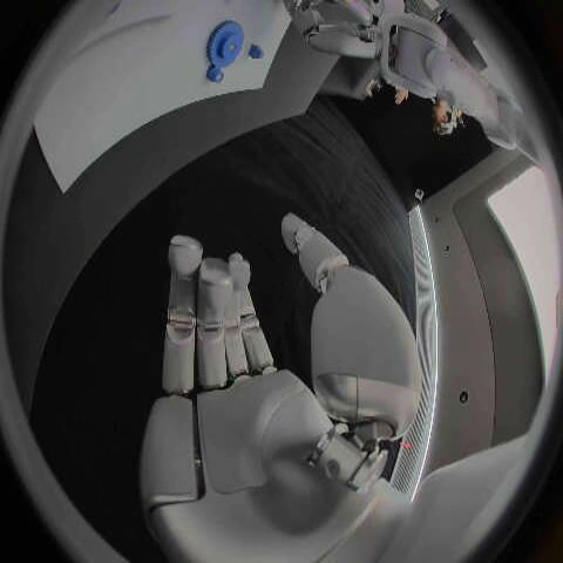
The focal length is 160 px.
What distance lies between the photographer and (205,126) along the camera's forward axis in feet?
0.75

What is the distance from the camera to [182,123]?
0.18 meters

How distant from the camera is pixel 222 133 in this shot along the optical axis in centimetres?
28.6

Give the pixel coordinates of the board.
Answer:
[130, 95]

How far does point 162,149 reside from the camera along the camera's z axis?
18.1cm

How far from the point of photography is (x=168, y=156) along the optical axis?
0.20 m
